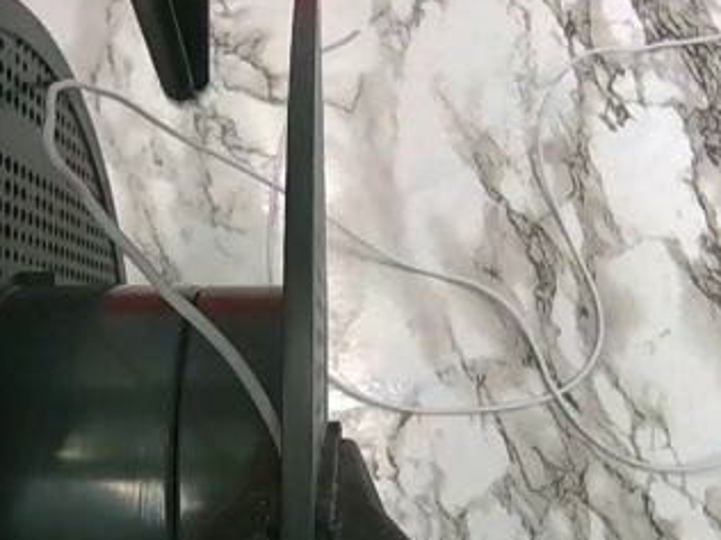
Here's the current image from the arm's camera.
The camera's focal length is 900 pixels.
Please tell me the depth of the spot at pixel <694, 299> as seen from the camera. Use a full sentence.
The camera is separated from the spot at pixel <694, 299> by 33.5 centimeters.
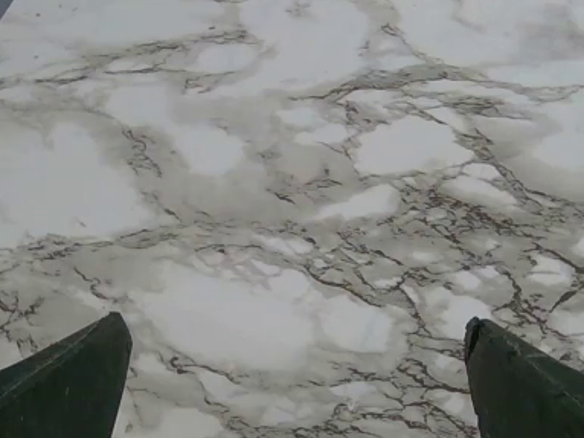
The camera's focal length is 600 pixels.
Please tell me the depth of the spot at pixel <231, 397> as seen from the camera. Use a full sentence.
The camera is separated from the spot at pixel <231, 397> by 23.1 centimeters.
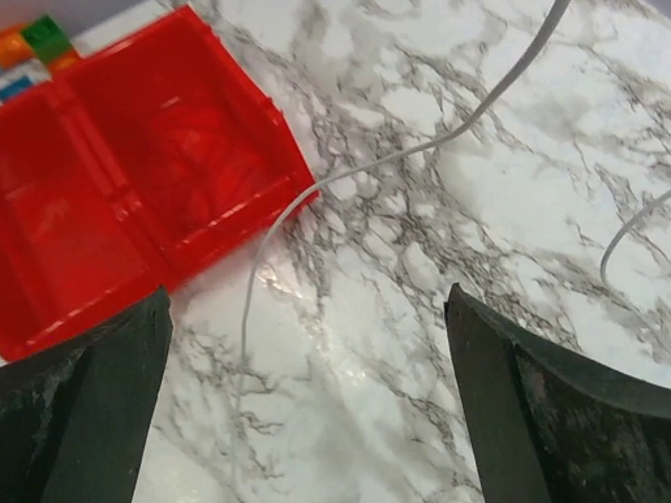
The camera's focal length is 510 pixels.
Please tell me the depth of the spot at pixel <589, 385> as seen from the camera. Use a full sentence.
The camera is separated from the spot at pixel <589, 385> by 8.0 centimeters.
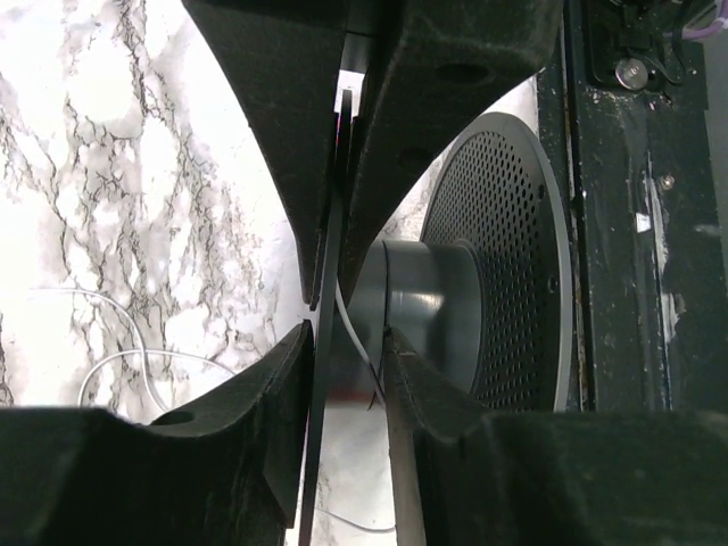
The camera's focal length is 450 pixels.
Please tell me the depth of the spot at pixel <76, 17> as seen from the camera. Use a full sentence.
The camera is separated from the spot at pixel <76, 17> by 31.9 centimeters.
